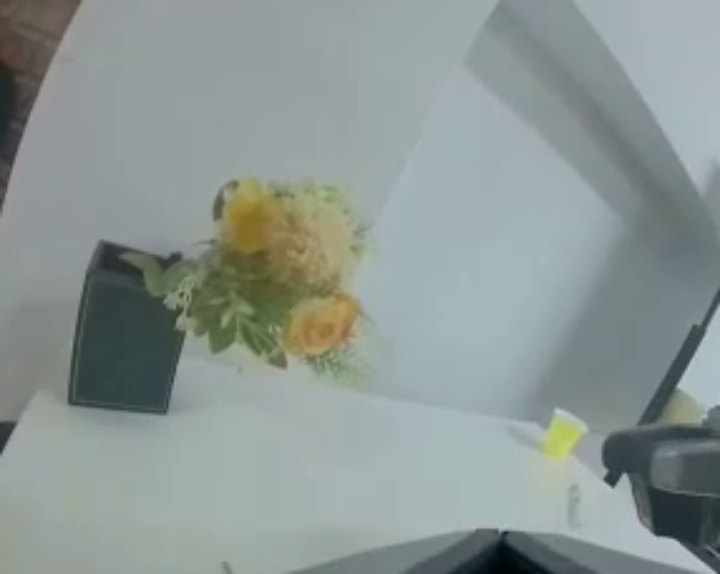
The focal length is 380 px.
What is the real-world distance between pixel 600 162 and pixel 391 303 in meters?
0.617

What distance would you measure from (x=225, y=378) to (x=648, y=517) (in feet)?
1.472

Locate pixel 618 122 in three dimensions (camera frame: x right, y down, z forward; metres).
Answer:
(0.556, -0.413, 0.720)

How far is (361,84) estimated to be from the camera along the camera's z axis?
1.461 feet

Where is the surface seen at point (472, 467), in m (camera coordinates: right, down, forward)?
(0.137, 0.238, 0.449)

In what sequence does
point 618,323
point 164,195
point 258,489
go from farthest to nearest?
point 618,323 > point 164,195 > point 258,489

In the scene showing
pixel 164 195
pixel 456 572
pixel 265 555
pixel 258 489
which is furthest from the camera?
pixel 164 195

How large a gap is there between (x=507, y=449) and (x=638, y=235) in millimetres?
800

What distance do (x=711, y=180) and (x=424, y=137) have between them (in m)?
0.811

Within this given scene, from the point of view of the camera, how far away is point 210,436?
345 millimetres

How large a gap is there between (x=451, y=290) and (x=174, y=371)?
568 millimetres

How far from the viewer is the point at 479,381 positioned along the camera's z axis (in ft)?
2.889

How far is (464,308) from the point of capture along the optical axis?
804 millimetres

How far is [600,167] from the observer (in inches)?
31.20

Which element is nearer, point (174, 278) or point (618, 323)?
point (174, 278)

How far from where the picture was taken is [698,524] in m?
0.153

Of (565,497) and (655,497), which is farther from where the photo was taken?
(565,497)

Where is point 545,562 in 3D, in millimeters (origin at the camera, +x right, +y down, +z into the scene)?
(41, 68, 69)

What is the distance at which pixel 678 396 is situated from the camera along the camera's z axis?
2.215 feet

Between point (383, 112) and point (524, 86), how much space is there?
1.350 ft

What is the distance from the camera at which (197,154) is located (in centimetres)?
42.2

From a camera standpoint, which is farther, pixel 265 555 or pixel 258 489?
pixel 258 489

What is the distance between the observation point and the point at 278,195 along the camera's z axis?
10.41 inches
